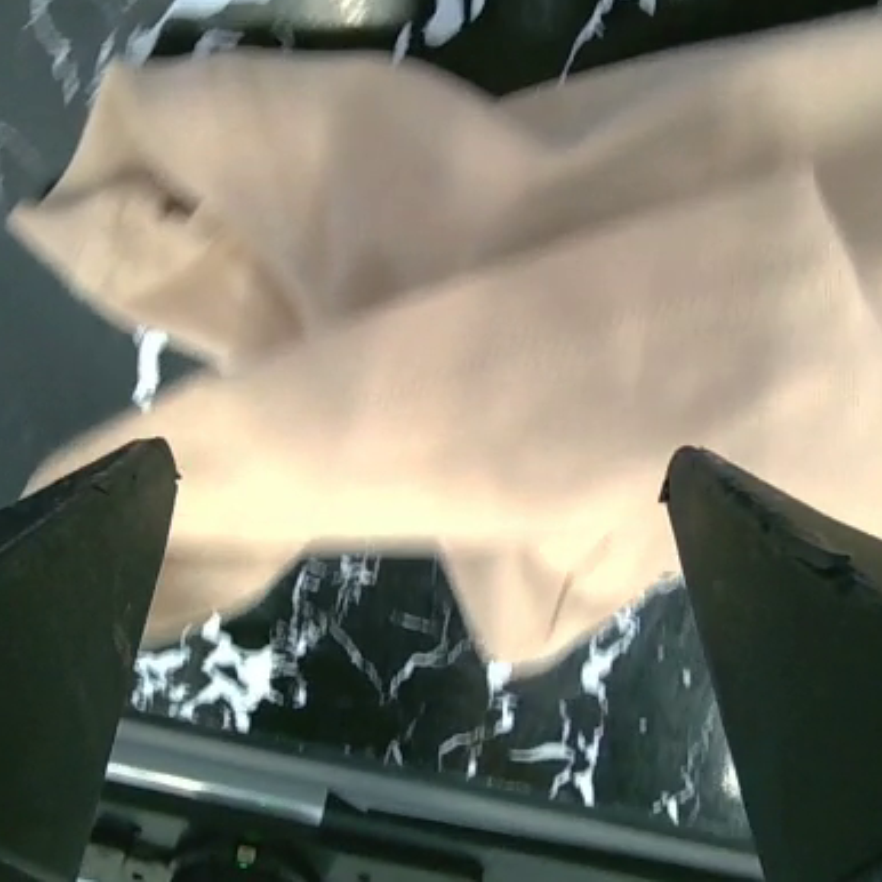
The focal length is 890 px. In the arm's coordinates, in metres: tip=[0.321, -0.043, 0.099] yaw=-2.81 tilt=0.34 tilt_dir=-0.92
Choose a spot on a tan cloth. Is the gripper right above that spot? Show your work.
Tan cloth: pixel (844, 254)
Where the gripper would land: (438, 371)
Offset right in the image ≈ 0.072 m
Offset up in the image ≈ 0.025 m
Image right, in the arm's axes = (cos(yaw), sin(yaw)) = (cos(-2.81), sin(-2.81)) = (-0.946, -0.326)
Image up, in the arm's axes = (-sin(yaw), cos(yaw)) = (0.326, -0.946)
Move = offset right × image right + offset up × image up = 0.072 × (-0.946, -0.326) + 0.025 × (0.326, -0.946) = (-0.060, -0.047) m
New position = tip + move = (0.321, -0.043) + (-0.060, -0.047) = (0.261, -0.090) m
Distance to move = √((-0.060)² + (-0.047)²) = 0.076 m
Lined up (within 0.02 m)? 0.076 ≥ 0.02, so no
